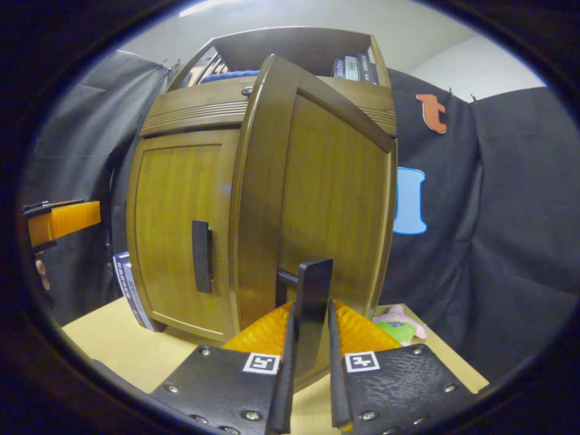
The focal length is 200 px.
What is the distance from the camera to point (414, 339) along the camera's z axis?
0.386m

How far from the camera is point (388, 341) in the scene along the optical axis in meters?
0.074

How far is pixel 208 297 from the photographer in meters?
0.341

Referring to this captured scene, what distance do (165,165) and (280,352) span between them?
403mm

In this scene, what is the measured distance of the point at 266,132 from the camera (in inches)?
5.80

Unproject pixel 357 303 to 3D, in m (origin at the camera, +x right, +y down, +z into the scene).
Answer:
(0.113, 0.170, 0.289)

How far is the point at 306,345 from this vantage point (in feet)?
0.379

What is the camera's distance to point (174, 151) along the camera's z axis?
0.320 m

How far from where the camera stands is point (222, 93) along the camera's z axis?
309 mm

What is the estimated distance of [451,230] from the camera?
0.655 metres

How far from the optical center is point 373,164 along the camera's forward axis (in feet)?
0.892

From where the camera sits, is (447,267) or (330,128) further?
(447,267)

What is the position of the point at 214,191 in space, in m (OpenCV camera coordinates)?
(-0.135, -0.053, 0.323)

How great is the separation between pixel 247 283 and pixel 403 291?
83.4cm

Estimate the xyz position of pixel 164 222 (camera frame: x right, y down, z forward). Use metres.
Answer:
(-0.253, 0.010, 0.330)

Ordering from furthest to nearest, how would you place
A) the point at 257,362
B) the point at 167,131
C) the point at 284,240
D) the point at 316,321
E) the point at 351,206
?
the point at 167,131
the point at 351,206
the point at 284,240
the point at 316,321
the point at 257,362

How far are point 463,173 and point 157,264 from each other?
121.5 cm

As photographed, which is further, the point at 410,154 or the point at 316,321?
the point at 410,154

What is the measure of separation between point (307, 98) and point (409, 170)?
69.1 cm

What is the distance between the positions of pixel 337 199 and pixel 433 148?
816 millimetres

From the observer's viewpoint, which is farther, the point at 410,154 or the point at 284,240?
the point at 410,154

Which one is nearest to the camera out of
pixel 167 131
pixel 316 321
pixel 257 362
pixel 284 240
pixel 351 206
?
pixel 257 362

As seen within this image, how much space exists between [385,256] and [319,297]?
9.66 inches
